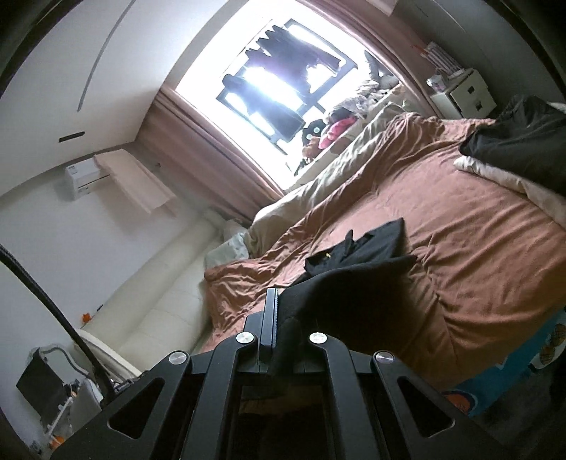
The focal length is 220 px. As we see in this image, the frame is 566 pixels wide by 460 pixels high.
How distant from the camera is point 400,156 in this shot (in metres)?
0.752

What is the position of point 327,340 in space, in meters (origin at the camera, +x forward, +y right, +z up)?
(0.082, 0.019, -0.042)

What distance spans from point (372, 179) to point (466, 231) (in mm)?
620

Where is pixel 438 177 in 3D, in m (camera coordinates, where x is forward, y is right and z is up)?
(0.484, 0.447, 0.176)

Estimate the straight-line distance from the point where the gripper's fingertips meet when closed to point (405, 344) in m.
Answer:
0.236

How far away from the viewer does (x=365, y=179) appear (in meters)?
0.877

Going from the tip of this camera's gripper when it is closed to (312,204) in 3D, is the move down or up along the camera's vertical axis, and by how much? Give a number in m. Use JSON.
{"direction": "up", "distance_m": 0.218}

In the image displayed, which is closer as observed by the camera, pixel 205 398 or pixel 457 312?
pixel 205 398

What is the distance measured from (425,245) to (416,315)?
165mm

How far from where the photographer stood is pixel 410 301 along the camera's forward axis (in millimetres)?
291

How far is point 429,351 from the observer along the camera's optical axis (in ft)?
0.691

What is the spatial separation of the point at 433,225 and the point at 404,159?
0.472 metres

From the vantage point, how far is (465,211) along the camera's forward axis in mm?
322

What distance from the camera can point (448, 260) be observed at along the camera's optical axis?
289mm

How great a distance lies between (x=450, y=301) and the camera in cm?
23.6

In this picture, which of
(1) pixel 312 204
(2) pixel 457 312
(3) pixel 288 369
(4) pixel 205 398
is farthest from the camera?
(1) pixel 312 204

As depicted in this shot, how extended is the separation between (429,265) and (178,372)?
1.304 ft

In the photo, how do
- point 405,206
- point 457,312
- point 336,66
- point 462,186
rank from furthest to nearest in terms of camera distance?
point 336,66
point 405,206
point 462,186
point 457,312

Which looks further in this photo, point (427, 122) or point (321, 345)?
point (427, 122)

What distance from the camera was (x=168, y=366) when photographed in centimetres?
6.1

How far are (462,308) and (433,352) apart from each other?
74 mm

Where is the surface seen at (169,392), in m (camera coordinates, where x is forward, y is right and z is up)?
(0.049, -0.035, -0.048)

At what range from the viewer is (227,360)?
0.227ft

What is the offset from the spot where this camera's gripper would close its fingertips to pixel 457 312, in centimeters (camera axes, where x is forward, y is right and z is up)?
(8.5, 24.2, -6.4)

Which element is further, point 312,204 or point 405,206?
point 312,204

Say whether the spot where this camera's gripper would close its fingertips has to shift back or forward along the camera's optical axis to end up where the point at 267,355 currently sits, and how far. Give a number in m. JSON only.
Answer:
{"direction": "back", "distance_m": 0.050}

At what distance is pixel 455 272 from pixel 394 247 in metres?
0.160
